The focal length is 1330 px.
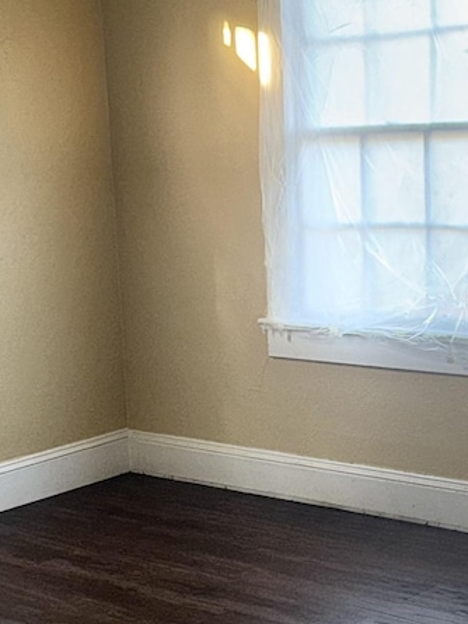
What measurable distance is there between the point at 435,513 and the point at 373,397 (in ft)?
1.56

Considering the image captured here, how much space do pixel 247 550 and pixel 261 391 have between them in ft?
2.70

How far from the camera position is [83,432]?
560cm

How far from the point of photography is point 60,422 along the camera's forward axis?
18.0 feet

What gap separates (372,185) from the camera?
15.7 feet

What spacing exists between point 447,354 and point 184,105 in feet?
4.95

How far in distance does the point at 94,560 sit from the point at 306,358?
113cm

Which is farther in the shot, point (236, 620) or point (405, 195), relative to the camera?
point (405, 195)

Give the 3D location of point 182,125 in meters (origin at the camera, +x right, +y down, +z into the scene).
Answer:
(-0.21, -0.74, 5.35)

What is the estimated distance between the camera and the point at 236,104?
16.9ft

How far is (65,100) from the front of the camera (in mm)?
5434

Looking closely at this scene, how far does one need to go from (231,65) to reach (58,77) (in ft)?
2.47

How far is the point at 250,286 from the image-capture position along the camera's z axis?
524 cm

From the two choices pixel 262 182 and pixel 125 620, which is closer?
pixel 125 620

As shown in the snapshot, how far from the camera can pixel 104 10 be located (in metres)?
5.55

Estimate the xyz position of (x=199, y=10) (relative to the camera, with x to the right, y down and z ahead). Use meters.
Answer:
(-0.13, -1.16, 5.21)

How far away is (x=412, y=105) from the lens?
15.2 feet

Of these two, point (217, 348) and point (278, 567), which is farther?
point (217, 348)

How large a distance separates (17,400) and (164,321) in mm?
704

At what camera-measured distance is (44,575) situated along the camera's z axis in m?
4.49

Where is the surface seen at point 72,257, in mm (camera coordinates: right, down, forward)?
(-668, -226, 5489)
